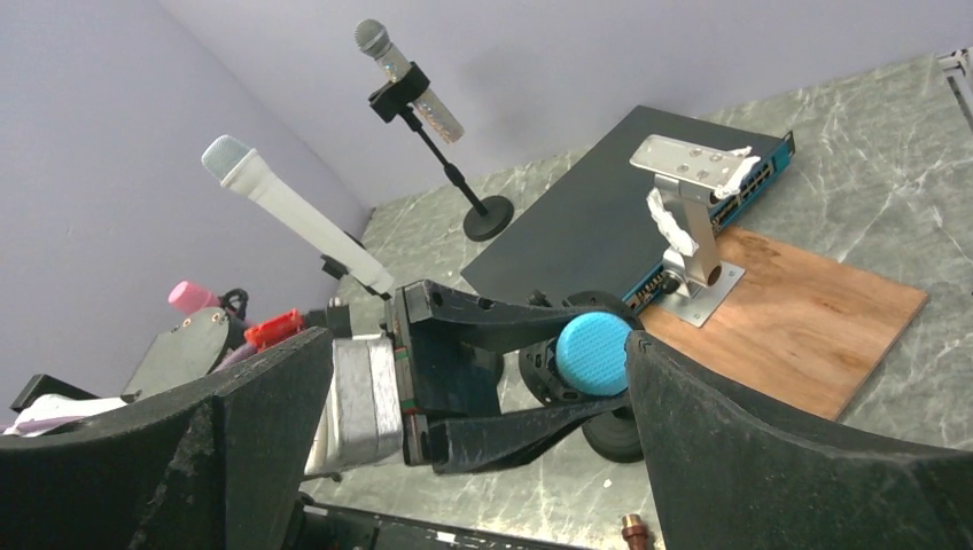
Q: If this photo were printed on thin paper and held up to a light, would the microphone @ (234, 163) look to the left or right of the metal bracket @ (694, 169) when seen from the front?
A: left
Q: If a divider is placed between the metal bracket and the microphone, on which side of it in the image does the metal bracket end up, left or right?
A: right
